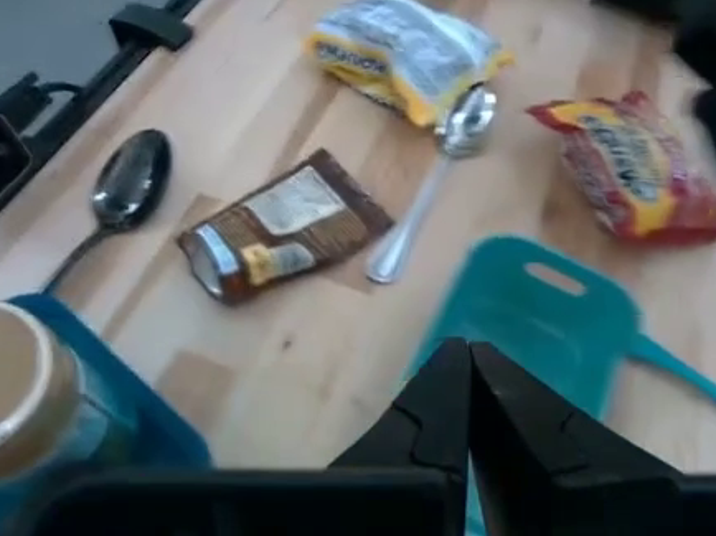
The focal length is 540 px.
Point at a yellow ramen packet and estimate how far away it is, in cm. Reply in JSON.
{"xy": [398, 48], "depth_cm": 38.6}
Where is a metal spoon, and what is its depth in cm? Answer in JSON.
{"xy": [461, 131], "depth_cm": 39.7}
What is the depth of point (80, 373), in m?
0.207
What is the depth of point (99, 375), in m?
0.229
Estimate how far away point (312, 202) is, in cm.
36.3
